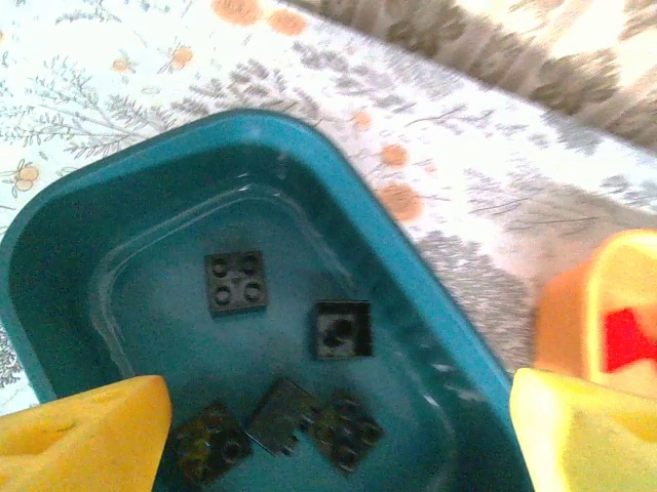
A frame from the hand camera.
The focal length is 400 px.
Prompt: How far does the shallow dark teal plastic tray seen at (308,134) lie from the point of view of this shot?
Response: 21.1 centimeters

Prompt: Say how far the spot at pixel (553,168) is from the shallow dark teal plastic tray seen at (308,134).
Response: 22.9 centimeters

Prompt: Roughly how far is the spot at pixel (133,289) from the spot at pixel (338,154) in the actual scene?
Response: 13.6 centimeters

Prompt: By how much does the camera's distance to the spot at pixel (553,168) exceed its distance to the spot at pixel (338,154)?
Response: 12.0 centimeters

Prompt: Would you say the spot at pixel (473,451) or the spot at pixel (58,367) is farther from the camera?
Response: the spot at pixel (473,451)

Prompt: What distance is the spot at pixel (133,289) from the camera at?
Response: 22.2 centimeters

